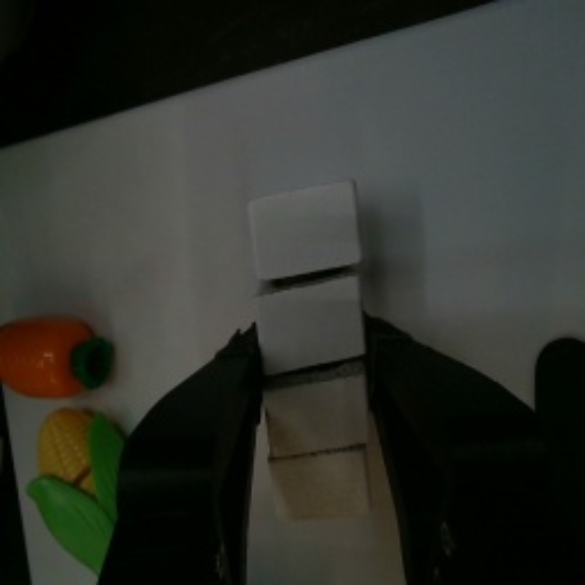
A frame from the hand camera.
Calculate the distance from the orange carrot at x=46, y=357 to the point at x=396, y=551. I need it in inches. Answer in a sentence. The segment joining the orange carrot at x=46, y=357 and the point at x=396, y=551 has a length of 7.3 inches.
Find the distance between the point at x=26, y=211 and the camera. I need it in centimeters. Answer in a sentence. In camera coordinates, the point at x=26, y=211 has a depth of 21.9 centimeters.
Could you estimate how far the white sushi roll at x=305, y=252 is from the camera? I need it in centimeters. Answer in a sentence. The white sushi roll at x=305, y=252 is at a depth of 10.8 centimeters.
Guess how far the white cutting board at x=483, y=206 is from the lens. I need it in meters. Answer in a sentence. From the lens, the white cutting board at x=483, y=206 is about 0.135 meters away.
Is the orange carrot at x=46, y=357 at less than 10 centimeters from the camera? No.
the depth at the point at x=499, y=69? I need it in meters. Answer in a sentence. The distance from the camera to the point at x=499, y=69 is 0.128 meters.
